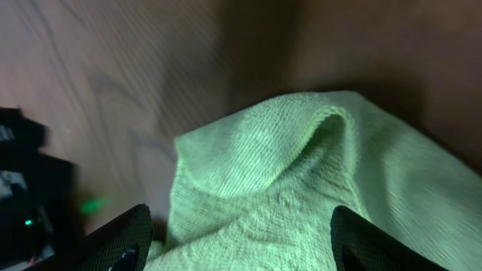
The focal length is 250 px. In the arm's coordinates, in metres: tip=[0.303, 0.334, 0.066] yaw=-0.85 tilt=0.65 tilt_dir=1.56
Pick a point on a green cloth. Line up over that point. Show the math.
Green cloth: at (312, 153)
Where the gripper would land: (292, 188)
Gap right in the image ≈ 0.013 m
Gap up in the image ≈ 0.023 m
Image right, in the arm's axes = (cos(yaw), sin(yaw)) = (cos(-0.85), sin(-0.85)) = (0.660, -0.751)
Image up, in the arm's axes = (-sin(yaw), cos(yaw)) = (0.751, 0.660)
Move = gap right × image right + gap up × image up = 0.013 × (0.660, -0.751) + 0.023 × (0.751, 0.660) = (0.026, 0.005) m
Target = tip + move = (0.303, 0.334) + (0.026, 0.005) = (0.329, 0.339) m
Distance to move = √(0.026² + 0.005²) = 0.026 m
Lined up before moving (within 0.02 m)? 0.026 ≥ 0.02, so no
